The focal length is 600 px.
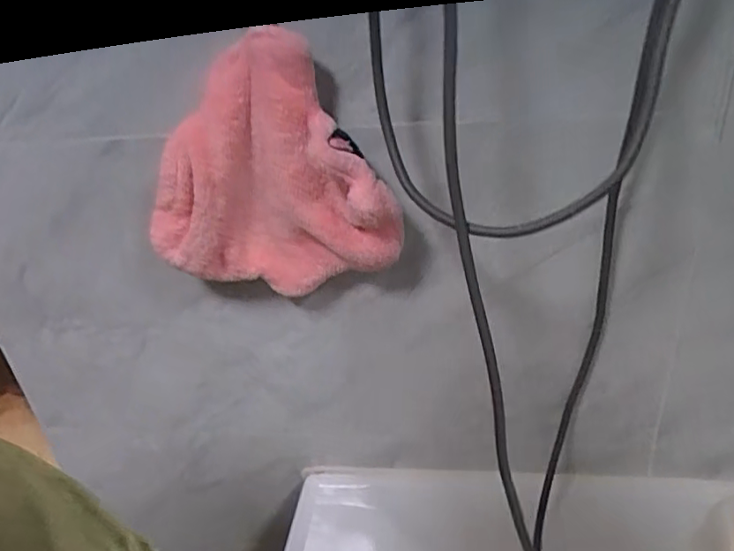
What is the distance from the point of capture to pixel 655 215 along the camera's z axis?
1.421ft

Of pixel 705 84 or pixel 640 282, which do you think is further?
pixel 640 282

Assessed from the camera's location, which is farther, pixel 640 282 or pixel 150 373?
pixel 150 373

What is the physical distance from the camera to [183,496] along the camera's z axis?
0.656 meters

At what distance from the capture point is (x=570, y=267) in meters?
0.453

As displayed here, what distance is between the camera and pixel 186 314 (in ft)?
1.723

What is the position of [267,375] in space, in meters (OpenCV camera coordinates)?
(-0.091, 0.092, 0.552)

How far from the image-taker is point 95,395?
23.57 inches

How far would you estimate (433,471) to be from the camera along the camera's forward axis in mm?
584

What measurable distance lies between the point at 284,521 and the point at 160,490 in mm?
138

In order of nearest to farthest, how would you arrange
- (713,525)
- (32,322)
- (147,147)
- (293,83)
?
1. (293,83)
2. (147,147)
3. (713,525)
4. (32,322)

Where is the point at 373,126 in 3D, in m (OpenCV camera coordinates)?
(0.004, -0.096, 0.391)

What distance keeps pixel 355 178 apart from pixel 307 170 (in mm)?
37

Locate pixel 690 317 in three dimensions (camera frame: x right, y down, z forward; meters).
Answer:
(0.254, 0.033, 0.475)

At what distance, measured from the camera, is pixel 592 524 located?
1.934ft

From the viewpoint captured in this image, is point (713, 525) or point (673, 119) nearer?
point (673, 119)

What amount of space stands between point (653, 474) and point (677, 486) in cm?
2.5

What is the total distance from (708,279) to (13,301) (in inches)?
23.03

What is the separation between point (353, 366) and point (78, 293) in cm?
25.0

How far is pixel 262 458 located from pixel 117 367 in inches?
6.64

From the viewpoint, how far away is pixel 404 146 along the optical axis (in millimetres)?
447

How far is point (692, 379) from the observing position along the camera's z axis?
0.503 metres

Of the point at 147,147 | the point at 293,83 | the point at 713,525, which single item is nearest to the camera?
the point at 293,83
